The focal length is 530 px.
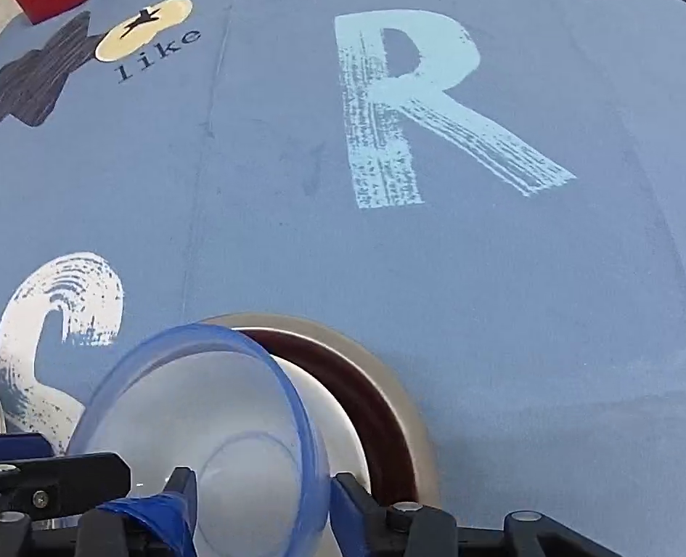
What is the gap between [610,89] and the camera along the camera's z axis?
0.29 metres

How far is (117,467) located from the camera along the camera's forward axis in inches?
5.91

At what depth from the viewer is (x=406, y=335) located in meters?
0.24

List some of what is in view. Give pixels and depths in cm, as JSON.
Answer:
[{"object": "dark red plate", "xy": [377, 401], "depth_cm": 17.6}, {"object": "table", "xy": [594, 240], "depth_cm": 24.3}]

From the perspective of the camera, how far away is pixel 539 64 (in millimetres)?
316

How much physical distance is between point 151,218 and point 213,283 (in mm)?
73

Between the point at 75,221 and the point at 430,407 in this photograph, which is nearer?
the point at 430,407

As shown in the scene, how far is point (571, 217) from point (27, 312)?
12.53 inches

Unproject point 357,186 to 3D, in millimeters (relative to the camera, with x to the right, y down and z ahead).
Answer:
(8, -49, 289)

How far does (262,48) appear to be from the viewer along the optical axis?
389 millimetres

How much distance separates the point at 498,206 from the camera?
10.40 inches

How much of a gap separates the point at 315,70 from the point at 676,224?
0.809 ft

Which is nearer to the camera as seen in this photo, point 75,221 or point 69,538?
point 69,538

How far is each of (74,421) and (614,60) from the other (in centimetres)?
39.5

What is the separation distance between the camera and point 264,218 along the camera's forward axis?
29.2 cm

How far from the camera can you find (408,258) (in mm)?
259

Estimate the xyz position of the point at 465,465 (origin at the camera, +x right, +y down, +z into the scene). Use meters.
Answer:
(0.050, 0.072, 0.202)

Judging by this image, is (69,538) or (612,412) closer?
(69,538)
